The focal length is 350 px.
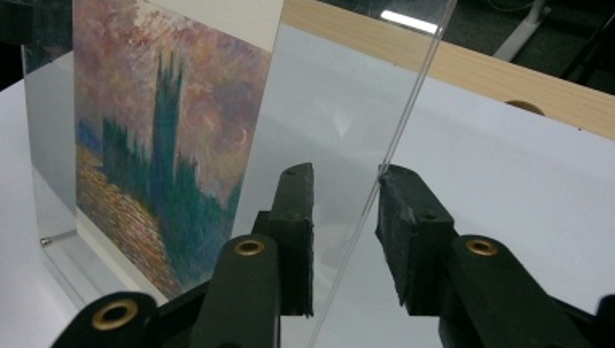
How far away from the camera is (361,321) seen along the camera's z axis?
254 mm

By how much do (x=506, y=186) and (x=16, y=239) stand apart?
1.468 ft

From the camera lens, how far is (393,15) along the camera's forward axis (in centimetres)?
8.1

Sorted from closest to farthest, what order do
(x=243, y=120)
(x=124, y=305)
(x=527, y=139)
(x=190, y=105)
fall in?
(x=124, y=305)
(x=243, y=120)
(x=190, y=105)
(x=527, y=139)

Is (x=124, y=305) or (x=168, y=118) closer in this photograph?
(x=124, y=305)

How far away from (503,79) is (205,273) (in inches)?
15.91

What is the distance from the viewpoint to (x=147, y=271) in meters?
0.202

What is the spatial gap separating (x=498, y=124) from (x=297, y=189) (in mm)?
322

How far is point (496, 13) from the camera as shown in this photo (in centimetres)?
152.0

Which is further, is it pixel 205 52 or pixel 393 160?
pixel 393 160

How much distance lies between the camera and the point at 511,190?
0.300 meters

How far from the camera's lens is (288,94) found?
107 millimetres

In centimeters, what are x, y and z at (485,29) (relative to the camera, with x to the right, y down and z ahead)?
(76.3, -61.8, 146.4)

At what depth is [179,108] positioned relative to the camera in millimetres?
156

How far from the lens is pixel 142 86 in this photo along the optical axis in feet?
0.552

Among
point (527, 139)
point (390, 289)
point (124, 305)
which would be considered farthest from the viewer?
point (527, 139)

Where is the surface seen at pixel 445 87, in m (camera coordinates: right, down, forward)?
(0.153, -0.095, 0.382)

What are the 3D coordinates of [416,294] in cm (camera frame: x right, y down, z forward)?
(2.4, 2.7, 7.8)

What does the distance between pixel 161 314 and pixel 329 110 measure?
0.063m

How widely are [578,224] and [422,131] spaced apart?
0.500ft

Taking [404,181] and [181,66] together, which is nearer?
[404,181]

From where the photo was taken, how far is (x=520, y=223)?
28.2 centimetres

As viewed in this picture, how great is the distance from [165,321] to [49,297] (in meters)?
0.301
